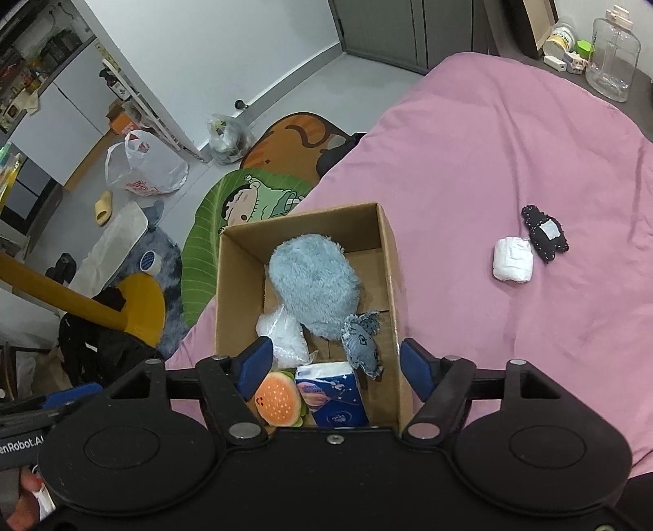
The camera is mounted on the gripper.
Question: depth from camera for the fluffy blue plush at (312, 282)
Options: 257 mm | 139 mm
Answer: 257 mm

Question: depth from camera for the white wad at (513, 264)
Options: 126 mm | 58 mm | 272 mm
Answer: 272 mm

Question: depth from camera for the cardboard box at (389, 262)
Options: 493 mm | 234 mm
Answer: 234 mm

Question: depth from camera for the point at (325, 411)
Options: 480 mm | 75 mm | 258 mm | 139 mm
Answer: 258 mm

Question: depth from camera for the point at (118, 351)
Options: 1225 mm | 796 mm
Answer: 796 mm

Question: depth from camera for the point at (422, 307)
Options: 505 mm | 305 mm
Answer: 305 mm

